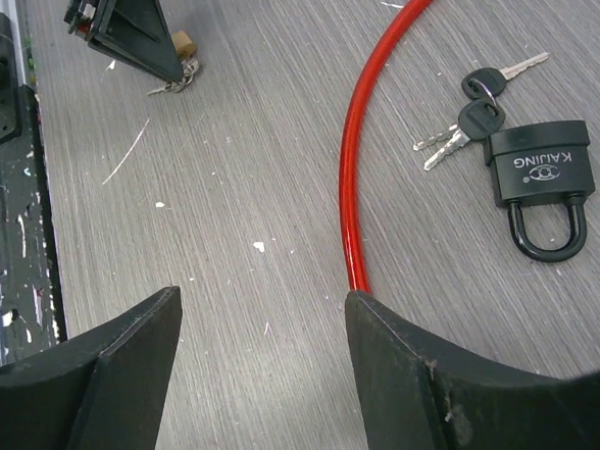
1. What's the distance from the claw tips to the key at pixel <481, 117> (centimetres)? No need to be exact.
It measures 23 cm.
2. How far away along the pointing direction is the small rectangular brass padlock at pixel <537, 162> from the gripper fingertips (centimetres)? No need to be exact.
12 cm forward.
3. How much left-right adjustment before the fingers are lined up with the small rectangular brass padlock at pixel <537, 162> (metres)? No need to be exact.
Probably 0.17 m right.
